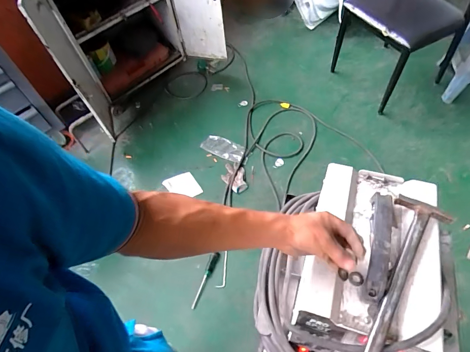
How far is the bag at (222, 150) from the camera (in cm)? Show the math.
Edge pixels: (204, 140), (242, 156)
True size ≈ 22.8 cm
Size in the image = √((242 - 204)² + (156 - 140)²) = 41 px
Focal length ≈ 310 px
Depth = focal length × true size / size in the image = 310 × 22.8 / 41 = 172.4 cm
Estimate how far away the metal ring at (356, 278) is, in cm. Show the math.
Edge pixels: (348, 279), (363, 279)
True size ≈ 2.6 cm
Size in the image = 363 - 348 = 15 px
Depth = focal length × true size / size in the image = 310 × 2.6 / 15 = 53.7 cm
